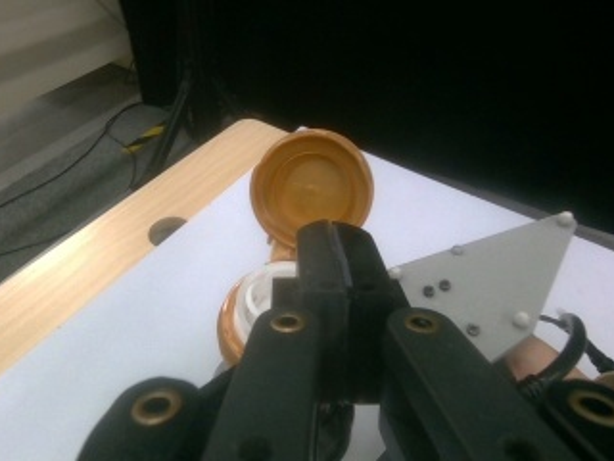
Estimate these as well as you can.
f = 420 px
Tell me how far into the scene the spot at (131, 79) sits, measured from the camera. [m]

The camera is 1.960 meters from the spot at (131, 79).

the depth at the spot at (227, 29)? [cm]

Depth: 121.1 centimeters.

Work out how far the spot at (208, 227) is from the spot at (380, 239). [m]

I get 0.193 meters.

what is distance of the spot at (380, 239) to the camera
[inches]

18.5 inches from the camera.

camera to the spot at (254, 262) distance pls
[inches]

About 17.0 inches from the camera.

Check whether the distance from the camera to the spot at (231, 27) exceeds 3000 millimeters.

No

